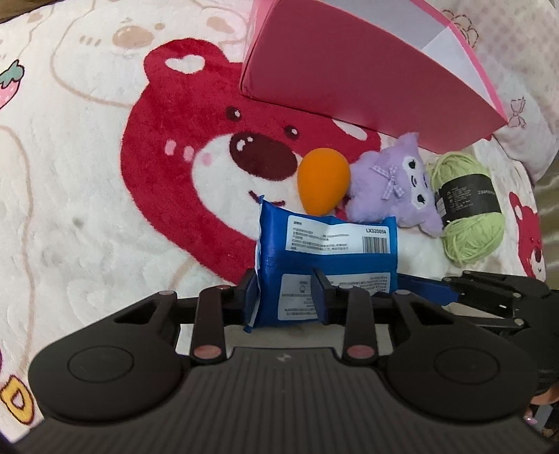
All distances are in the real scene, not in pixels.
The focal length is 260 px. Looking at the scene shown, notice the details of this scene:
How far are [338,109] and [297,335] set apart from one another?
0.626 feet

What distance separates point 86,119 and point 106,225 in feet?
0.31

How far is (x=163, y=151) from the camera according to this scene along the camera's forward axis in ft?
0.55

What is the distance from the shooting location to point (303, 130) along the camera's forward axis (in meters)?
0.21

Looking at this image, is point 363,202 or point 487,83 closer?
point 363,202

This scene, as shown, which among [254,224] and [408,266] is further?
[408,266]

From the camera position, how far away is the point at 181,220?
15.7cm

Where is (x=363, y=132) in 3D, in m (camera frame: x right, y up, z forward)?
(0.082, 0.083, 0.244)

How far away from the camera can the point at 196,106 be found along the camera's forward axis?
0.19 m

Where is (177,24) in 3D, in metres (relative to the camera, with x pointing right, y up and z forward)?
(-0.112, 0.204, 0.206)

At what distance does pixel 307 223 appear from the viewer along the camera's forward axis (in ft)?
0.55

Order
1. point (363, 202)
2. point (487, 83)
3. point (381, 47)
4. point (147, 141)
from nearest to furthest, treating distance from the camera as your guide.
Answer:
point (381, 47) → point (147, 141) → point (363, 202) → point (487, 83)

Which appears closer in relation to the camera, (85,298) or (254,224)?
(85,298)

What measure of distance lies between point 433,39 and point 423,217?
1.033ft

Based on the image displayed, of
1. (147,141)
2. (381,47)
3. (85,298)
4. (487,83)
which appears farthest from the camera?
(487,83)

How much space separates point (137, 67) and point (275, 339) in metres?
0.25

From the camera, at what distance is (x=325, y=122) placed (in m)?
0.23

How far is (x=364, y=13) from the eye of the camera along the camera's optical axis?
0.28m

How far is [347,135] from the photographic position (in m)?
0.23

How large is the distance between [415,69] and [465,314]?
0.25 meters

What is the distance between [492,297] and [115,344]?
224 millimetres

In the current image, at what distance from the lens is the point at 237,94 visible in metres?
0.20

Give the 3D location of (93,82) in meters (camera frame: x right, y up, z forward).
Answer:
(-0.166, 0.118, 0.163)
